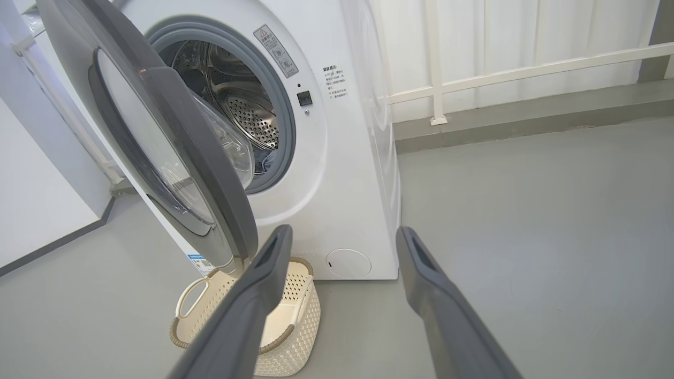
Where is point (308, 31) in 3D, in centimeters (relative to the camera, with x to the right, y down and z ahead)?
(-3.9, -21.6, 35.8)

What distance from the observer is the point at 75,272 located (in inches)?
40.82

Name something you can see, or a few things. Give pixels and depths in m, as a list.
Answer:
- round white cap (348, 263): 0.591 m
- white railing (530, 71): 0.967 m
- basket (298, 319): 0.447 m
- white washing machine (352, 175): 0.466 m

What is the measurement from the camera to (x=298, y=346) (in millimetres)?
458

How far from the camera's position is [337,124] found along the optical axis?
0.421 m

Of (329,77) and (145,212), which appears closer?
(329,77)

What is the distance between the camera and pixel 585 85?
1.016 metres

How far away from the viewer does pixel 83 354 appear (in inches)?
26.15

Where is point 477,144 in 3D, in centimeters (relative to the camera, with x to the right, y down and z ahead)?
(56.4, -18.2, 105.8)

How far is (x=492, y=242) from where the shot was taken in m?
0.627

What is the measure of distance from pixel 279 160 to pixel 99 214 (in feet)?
4.664

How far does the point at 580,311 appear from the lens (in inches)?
17.62

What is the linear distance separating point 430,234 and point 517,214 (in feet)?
0.754

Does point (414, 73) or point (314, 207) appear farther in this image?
point (414, 73)

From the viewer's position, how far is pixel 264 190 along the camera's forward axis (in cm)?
55.3

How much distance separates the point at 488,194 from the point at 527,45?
2.034ft

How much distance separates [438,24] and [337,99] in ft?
2.598

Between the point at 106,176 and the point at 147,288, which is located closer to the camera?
the point at 147,288
